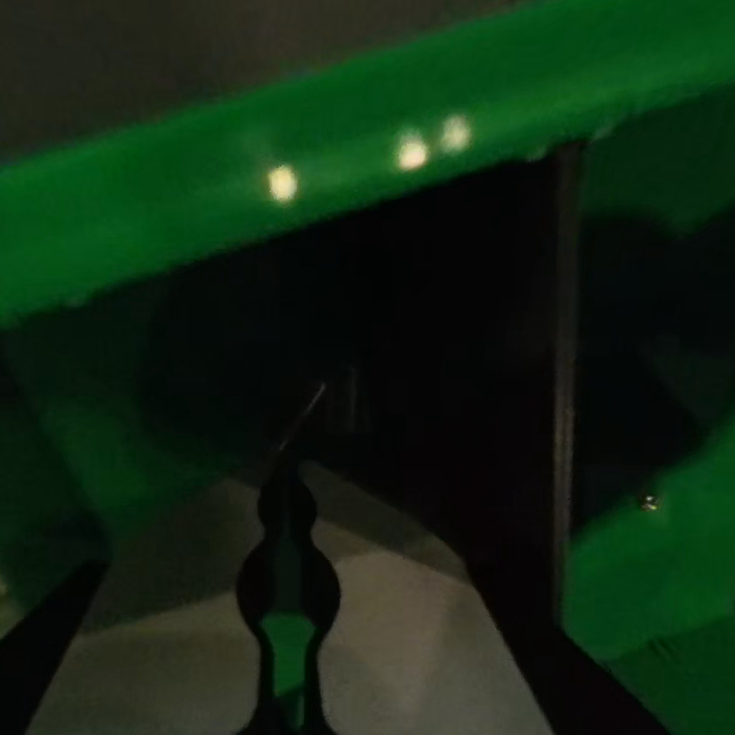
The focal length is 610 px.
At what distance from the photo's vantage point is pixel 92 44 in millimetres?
110

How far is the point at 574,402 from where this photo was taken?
0.569 ft

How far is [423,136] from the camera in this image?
48mm

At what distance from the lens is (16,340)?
0.384ft

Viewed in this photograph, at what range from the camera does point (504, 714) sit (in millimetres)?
68

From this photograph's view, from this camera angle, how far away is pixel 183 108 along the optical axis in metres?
0.12

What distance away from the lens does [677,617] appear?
0.737 ft

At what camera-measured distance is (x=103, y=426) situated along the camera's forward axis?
0.13 meters
